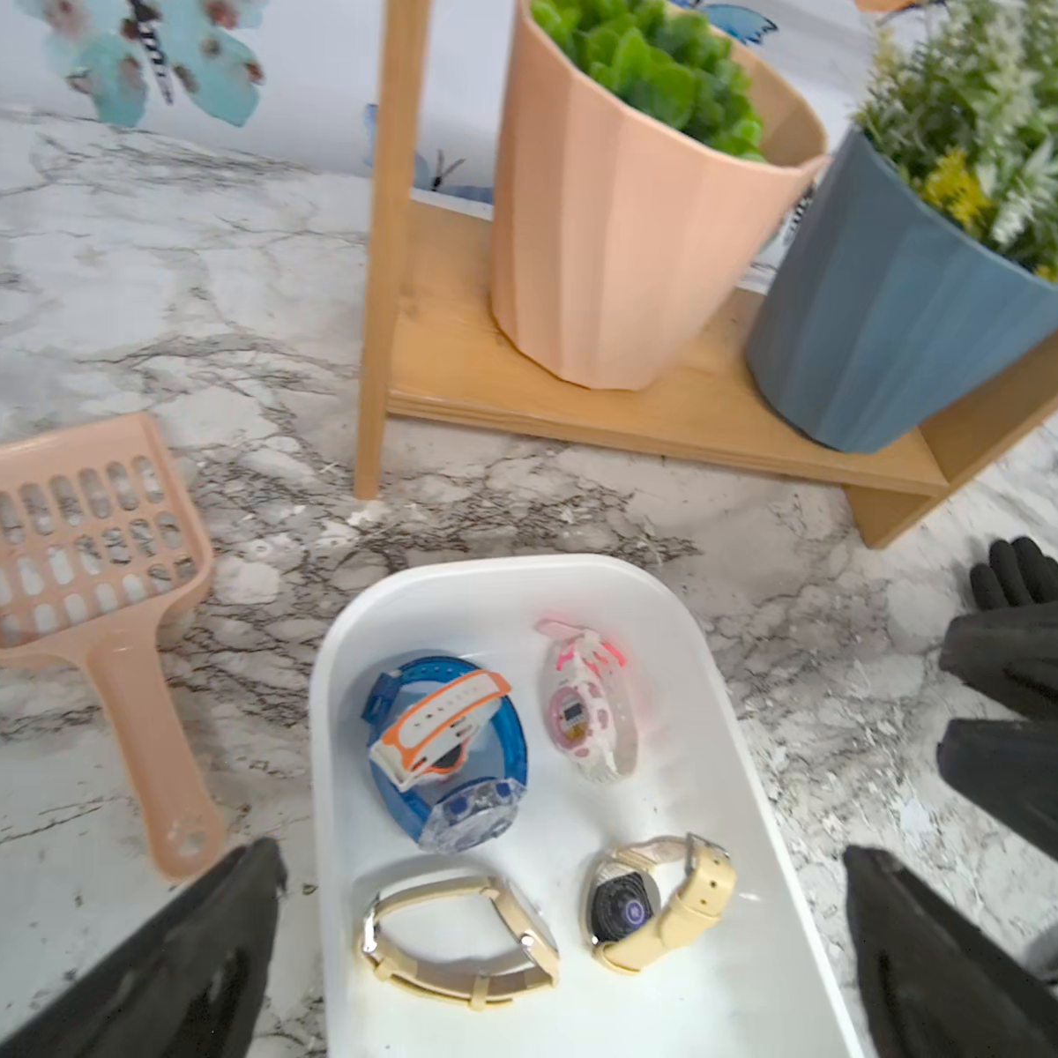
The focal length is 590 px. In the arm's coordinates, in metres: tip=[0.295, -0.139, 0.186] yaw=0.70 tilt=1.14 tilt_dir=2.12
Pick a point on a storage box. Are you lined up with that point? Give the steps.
Storage box: at (499, 568)
Spot straight below the gripper: (415, 955)
Error right in the picture ≈ 0.009 m
Error up in the picture ≈ 0.124 m
Picture right, in the arm's axes = (cos(yaw), sin(yaw)) = (cos(0.70), sin(0.70)) = (0.765, 0.644)
Picture up, in the arm's axes = (-sin(yaw), cos(yaw)) = (-0.644, 0.765)
Move = error right * picture right + error up * picture up = 0.009 * (0.765, 0.644) + 0.124 * (-0.644, 0.765) = (-0.073, 0.101) m
Goal = tip + move = (0.295, -0.139) + (-0.073, 0.101) = (0.222, -0.038) m
Length of the move = sqrt((-0.073)^2 + 0.101^2) = 0.125 m
Lined up (within 0.02 m)? 0.125 >= 0.02, so no
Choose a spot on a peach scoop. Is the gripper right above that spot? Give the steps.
Peach scoop: at (68, 568)
Spot straight below the gripper: (415, 955)
Error right in the picture ≈ -0.169 m
Error up in the picture ≈ 0.129 m
Picture right, in the arm's axes = (cos(yaw), sin(yaw)) = (cos(0.70), sin(0.70)) = (0.765, 0.644)
Picture up, in the arm's axes = (-sin(yaw), cos(yaw)) = (-0.644, 0.765)
Move = error right * picture right + error up * picture up = -0.169 * (0.765, 0.644) + 0.129 * (-0.644, 0.765) = (-0.212, -0.010) m
Goal = tip + move = (0.295, -0.139) + (-0.212, -0.010) = (0.083, -0.149) m
Length of the move = sqrt((-0.212)^2 + (-0.010)^2) = 0.212 m
Lined up (within 0.02 m)? 0.212 >= 0.02, so no
